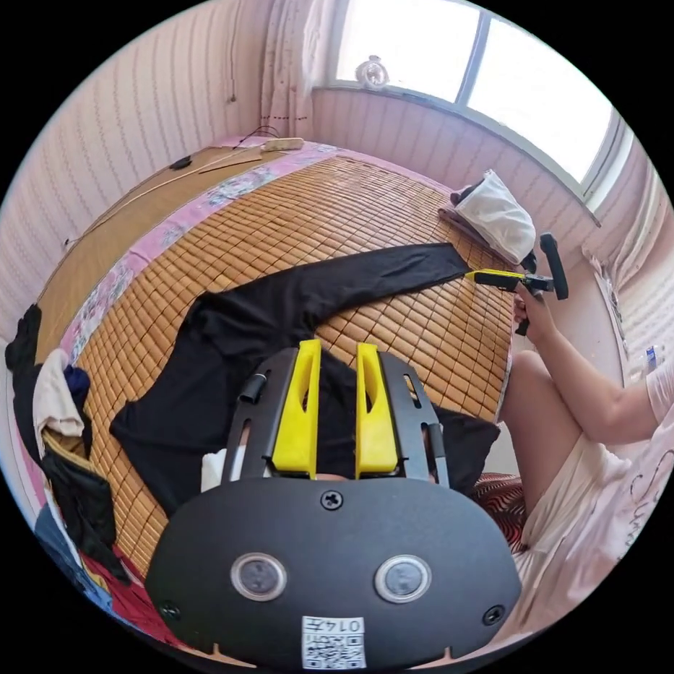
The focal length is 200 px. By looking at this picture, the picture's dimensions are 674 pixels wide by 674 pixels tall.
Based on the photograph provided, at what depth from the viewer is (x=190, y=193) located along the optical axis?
55.9 cm

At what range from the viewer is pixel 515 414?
31.9 centimetres

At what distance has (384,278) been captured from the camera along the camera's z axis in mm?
412

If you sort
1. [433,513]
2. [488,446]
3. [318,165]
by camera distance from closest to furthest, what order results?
[433,513] → [488,446] → [318,165]

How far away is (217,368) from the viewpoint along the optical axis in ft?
0.99

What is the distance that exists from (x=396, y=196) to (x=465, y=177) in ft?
3.33

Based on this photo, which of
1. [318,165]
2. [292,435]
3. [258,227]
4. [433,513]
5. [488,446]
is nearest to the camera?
[433,513]

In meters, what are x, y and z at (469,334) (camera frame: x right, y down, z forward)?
(0.287, -0.006, 0.384)

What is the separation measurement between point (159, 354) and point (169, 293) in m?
0.15

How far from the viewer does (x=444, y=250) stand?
49.2cm

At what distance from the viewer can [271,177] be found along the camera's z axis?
62.5 centimetres

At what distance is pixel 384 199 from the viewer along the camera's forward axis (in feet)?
1.94

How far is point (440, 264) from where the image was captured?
0.46 meters

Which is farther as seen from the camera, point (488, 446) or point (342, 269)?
point (342, 269)

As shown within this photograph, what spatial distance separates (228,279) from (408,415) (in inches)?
17.48

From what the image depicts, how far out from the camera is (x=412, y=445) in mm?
64

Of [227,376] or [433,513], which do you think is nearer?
[433,513]

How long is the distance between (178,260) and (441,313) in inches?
25.74

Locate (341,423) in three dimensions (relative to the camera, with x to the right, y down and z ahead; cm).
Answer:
(0.6, 12.4, 27.7)

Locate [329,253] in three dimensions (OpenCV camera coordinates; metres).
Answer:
(-0.017, -0.194, 0.448)

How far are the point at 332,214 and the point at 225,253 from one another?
0.31 meters

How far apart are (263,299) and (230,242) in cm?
22.9

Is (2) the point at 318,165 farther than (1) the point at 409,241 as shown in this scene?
Yes
